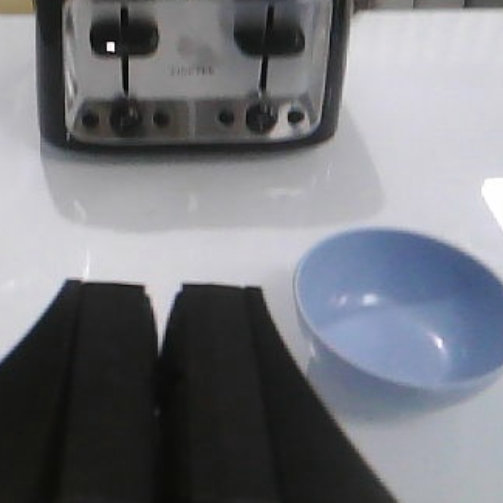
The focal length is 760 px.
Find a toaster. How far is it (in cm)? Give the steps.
Position in the image: (195, 10)
Opposite edges: (36, 20), (350, 17)
Apparent size = sqrt((350 - 36)**2 + (20 - 17)**2) = 314 px
Real size ~ 25.0 cm
Distance from the camera = focal length * real size / apparent size = 760 * 25.0 / 314 = 60.5 cm
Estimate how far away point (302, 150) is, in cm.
69.3
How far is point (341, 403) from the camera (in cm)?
47.0
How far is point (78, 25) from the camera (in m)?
0.592
